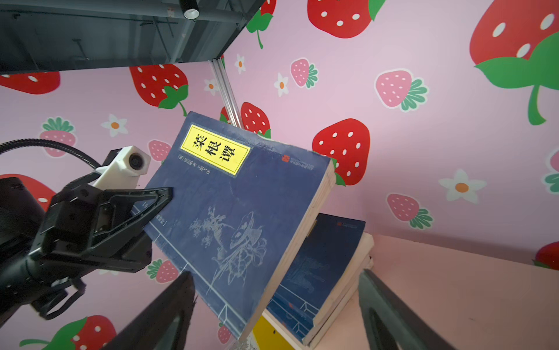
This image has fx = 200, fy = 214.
(1) Which of point (157, 135) and point (405, 191) is at the front, depth-wise? Reply in plain English.
Solution: Between point (405, 191) and point (157, 135), the nearer to the camera turns out to be point (405, 191).
(2) Tell me the distance between point (405, 191) and point (384, 187). Reply in plain English.
Solution: The direct distance between point (405, 191) and point (384, 187) works out to 44 millimeters.
(3) Out of point (391, 303) and point (384, 187), which is closer in? Reply in plain English.
Solution: Comparing point (391, 303) with point (384, 187), the nearer to the camera is point (391, 303).
(4) Distance of point (283, 308) from the lens? Reply in plain English.
Solution: Measured from the camera, point (283, 308) is 227 millimeters away.
